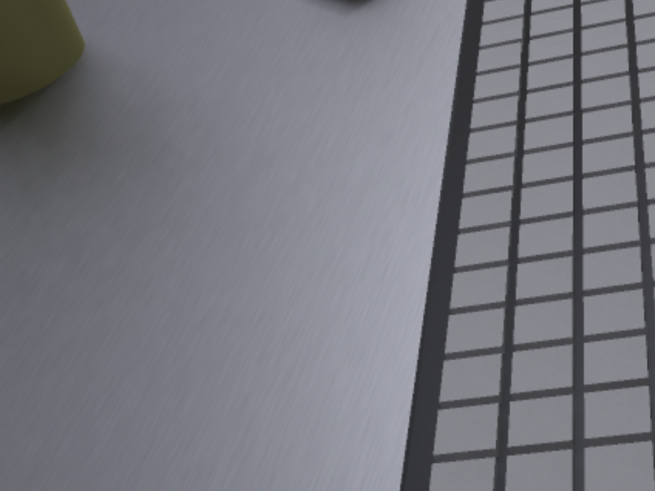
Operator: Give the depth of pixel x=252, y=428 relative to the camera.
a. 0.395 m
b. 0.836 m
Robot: a.
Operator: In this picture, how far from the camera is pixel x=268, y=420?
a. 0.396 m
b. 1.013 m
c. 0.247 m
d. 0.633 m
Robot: a.
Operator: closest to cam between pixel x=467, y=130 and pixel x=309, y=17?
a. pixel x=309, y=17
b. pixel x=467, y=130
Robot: b.
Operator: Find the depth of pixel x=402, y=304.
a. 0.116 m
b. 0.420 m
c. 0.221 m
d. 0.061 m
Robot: b.
